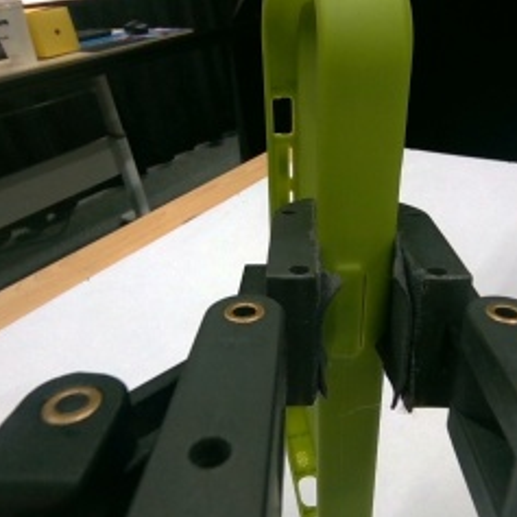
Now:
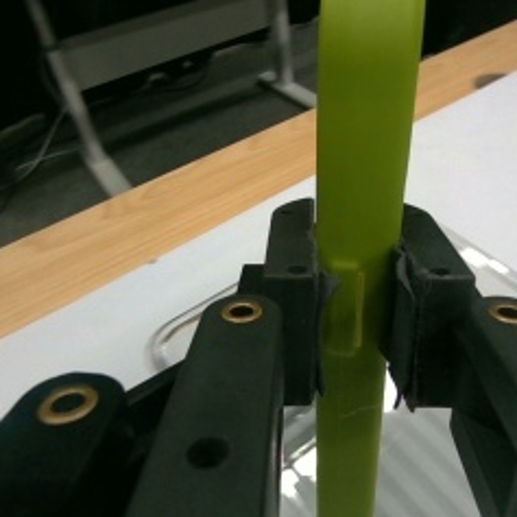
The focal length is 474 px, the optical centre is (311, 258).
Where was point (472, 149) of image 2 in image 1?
[133, 287]
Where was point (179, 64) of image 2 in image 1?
[43, 217]
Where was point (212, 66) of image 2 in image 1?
[76, 214]
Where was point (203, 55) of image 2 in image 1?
[67, 206]
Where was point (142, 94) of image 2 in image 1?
[5, 251]
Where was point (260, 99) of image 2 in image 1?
hidden
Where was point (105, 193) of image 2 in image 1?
out of view
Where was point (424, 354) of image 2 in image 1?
on the gripper
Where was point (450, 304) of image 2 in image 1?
on the gripper
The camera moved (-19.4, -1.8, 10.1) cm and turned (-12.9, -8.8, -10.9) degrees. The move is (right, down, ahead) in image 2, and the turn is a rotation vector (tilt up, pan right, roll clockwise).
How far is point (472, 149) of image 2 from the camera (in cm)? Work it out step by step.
Match in image 1: (133, 287)
Lens distortion: small
Corrected for the turn = (133, 287) rotated by (12.9, 8.8, 10.9) degrees = (217, 154)
Disparity in x = 217 − 472 = -255 px
Pixels from centre = 217 − 311 = -94 px
Depth = (focal length × move right − pixels from centre × move ahead) ÷ disparity = (474 × (-19.4) − (-94) × 10.1) ÷ (-255) = (-9195.6 − (-949.4)) ÷ (-255) = -8246.2 ÷ (-255) = 32.3 cm
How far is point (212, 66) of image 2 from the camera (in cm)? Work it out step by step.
Match in image 1: (76, 214)
Lens distortion: small
Corrected for the turn = (76, 214) rotated by (12.9, 8.8, 10.9) degrees = (173, 71)
Disparity in x = 173 − 212 = -39 px
Pixels from centre = 173 − 311 = -138 px
Depth = (focal length × move right − pixels from centre × move ahead) ÷ disparity = (474 × (-19.4) − (-138) × 10.1) ÷ (-39) = (-9195.6 − (-1393.8)) ÷ (-39) = -7801.8 ÷ (-39) = 200.0 cm
